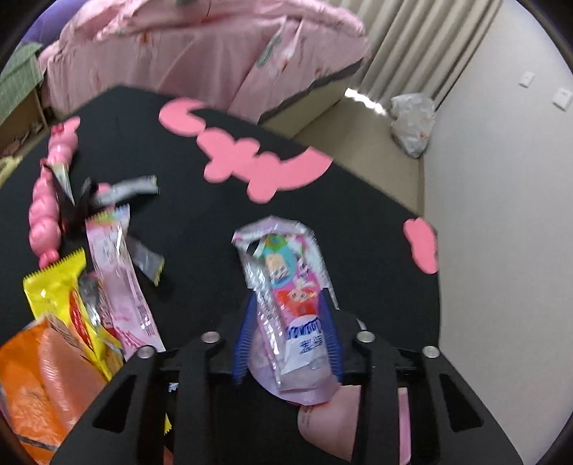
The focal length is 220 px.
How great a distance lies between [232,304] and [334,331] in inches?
2.85

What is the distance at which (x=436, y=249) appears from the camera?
0.239 m

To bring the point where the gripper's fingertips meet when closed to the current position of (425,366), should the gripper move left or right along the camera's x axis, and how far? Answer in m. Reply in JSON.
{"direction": "right", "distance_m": 0.047}

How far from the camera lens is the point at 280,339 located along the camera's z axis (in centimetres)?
11.2

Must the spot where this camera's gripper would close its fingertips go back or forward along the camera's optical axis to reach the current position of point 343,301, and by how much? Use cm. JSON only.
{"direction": "forward", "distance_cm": 3.2}

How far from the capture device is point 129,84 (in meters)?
0.305

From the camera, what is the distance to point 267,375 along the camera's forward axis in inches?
4.19

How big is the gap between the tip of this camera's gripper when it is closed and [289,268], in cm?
2.1

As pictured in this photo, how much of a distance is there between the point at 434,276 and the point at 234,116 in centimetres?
29.9

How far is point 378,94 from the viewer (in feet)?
4.997

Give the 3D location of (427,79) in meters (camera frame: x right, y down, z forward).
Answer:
(1.154, -1.318, 1.168)

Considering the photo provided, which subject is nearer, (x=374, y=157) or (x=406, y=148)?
(x=374, y=157)

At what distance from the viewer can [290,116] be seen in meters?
0.682

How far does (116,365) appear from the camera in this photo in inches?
2.91

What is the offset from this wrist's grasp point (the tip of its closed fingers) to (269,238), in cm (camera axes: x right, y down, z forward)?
(-1.3, -3.8, 1.6)

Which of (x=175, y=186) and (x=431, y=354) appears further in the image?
(x=175, y=186)

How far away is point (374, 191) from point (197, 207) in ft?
0.628

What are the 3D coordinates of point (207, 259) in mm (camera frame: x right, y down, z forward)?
(-53, 13, 143)

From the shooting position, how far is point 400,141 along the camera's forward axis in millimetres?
1266

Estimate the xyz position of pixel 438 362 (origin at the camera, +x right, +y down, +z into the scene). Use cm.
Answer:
(5.5, 4.4, 5.7)

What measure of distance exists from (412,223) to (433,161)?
118.1 centimetres

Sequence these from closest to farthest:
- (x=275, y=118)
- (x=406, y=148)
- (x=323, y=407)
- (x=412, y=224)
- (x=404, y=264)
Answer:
1. (x=323, y=407)
2. (x=404, y=264)
3. (x=412, y=224)
4. (x=275, y=118)
5. (x=406, y=148)

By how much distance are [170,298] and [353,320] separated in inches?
4.22

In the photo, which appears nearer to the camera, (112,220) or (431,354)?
(431,354)

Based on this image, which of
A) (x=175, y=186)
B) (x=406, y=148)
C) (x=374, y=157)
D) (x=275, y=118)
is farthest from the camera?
(x=406, y=148)

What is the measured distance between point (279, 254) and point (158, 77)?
16.36 inches

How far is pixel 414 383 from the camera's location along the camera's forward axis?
0.060 meters
